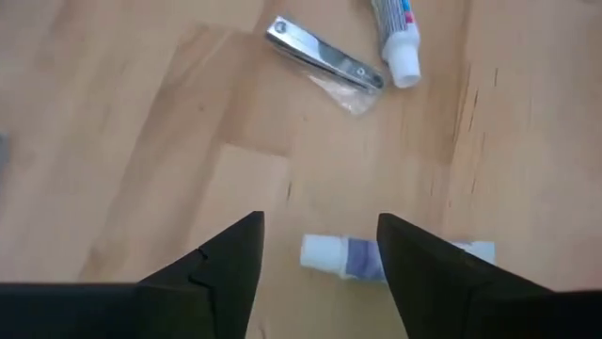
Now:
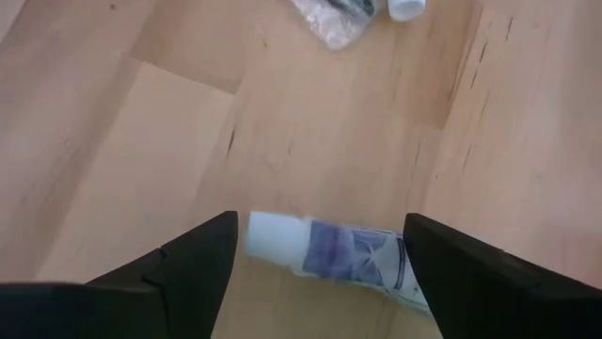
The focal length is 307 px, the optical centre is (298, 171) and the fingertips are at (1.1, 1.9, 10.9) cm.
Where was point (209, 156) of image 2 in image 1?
[274, 204]
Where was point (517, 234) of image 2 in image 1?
[530, 246]
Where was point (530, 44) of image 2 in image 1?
[516, 87]
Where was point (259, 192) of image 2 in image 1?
[311, 226]
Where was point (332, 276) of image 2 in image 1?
[367, 277]
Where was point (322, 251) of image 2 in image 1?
[357, 259]
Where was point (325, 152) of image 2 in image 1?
[357, 191]
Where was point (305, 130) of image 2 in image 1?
[340, 177]
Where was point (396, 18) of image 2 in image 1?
[400, 86]
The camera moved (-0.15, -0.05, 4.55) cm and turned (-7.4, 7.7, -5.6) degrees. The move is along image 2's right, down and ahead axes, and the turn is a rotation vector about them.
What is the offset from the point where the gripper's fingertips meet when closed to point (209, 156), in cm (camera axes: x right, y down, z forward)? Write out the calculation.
In image 1: (274, 204)
Lens distortion: small
Without the rotation = (274, 204) rotated by (7.4, -7.7, 5.6) degrees = (231, 160)
Shift in x = 231 − 209 = 22 px
Pixels from centre = 231 − 298 = -67 px
Depth = (focal length × move right − pixels from centre × move ahead) ÷ shift = (307 × (-0.15) − (-67) × 4.55) ÷ 22 = (-46.05 − (-304.85)) ÷ 22 = 258.8 ÷ 22 = 11.8 cm
Right of the camera = (x − centre x) × depth ÷ focal length = (209 − 298) × 11.8 ÷ 307 = -3.4 cm
Down from the camera = (y − centre y) × depth ÷ focal length = (156 − 171) × 11.8 ÷ 307 = -0.6 cm
From the fingertips = (right, down, depth) − fingertips = (-3.4, -0.6, 11.8) − (1.1, 1.9, 10.9) = (-4.5, -2.5, 0.9) cm
Between the fingers? no
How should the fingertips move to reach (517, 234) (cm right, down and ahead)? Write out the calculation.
In image 1: (530, 246)
Lens distortion: small
Without the rotation = (530, 246) rotated by (7.4, -7.7, 5.6) degrees = (461, 219)
Shift in x = 461 − 517 = -56 px
Pixels from centre = 461 − 298 = 163 px
Depth = (focal length × move right − pixels from centre × move ahead) ÷ shift = (307 × (-0.15) − 163 × 4.55) ÷ (-56) = (-46.05 − 741.65) ÷ (-56) = -787.7 ÷ (-56) = 14.1 cm
Right of the camera ≈ 10.2 cm
Down from the camera ≈ 3.0 cm
From the fingertips = (right, down, depth) − fingertips = (10.2, 3.0, 14.1) − (1.1, 1.9, 10.9) = (9.1, 1.1, 3.2) cm
Between the fingers? no
